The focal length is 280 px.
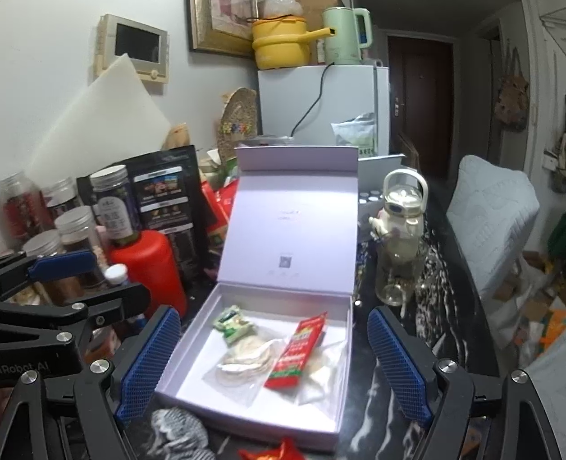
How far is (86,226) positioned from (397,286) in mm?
477

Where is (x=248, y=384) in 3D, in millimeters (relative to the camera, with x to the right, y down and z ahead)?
(-45, 208, 331)

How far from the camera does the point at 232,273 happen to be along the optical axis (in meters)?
0.452

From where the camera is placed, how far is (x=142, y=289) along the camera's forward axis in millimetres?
138

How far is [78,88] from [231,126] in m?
0.413

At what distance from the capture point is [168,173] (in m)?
0.442

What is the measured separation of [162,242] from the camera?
39.7 centimetres

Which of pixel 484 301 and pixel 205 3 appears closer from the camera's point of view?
pixel 484 301

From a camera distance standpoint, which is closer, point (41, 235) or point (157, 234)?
point (41, 235)

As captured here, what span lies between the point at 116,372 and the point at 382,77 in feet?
3.522

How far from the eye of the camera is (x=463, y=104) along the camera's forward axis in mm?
2726

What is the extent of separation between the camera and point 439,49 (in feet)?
8.638

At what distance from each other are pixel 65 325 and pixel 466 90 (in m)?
3.865

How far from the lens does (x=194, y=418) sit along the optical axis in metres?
0.254

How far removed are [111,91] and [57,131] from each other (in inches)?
6.07

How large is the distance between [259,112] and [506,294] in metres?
1.719

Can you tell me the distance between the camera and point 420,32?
2.616 metres

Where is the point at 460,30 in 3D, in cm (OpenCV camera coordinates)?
(211.6, -233.6, 213.0)

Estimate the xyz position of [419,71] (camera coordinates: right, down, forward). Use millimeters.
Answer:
(1818, -2086, 2903)

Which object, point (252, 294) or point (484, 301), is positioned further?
point (484, 301)

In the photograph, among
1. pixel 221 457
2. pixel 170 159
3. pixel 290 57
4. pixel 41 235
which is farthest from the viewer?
pixel 290 57

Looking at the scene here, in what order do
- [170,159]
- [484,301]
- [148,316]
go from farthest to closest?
[484,301] → [170,159] → [148,316]

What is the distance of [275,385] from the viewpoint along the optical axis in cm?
32.0
